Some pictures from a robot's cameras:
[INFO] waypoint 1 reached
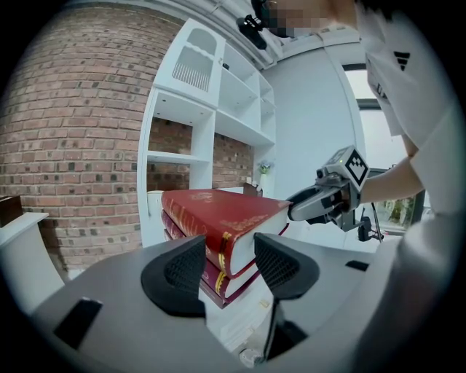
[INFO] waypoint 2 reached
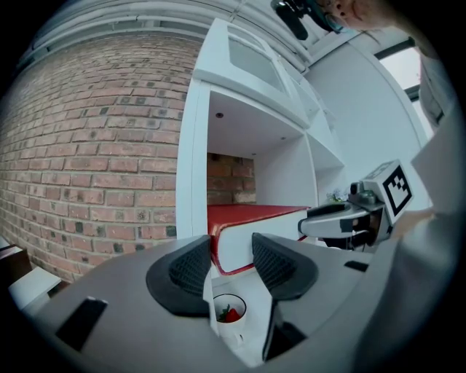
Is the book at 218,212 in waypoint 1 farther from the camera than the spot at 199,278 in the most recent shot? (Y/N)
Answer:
Y
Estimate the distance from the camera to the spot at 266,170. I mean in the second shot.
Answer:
roughly 14.8 inches
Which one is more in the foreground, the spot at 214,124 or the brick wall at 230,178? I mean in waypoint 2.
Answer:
the spot at 214,124
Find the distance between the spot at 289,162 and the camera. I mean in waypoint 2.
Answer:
roughly 11.5 inches
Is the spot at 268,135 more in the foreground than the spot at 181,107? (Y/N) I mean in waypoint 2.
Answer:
Y
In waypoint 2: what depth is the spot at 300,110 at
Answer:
roughly 9.1 inches
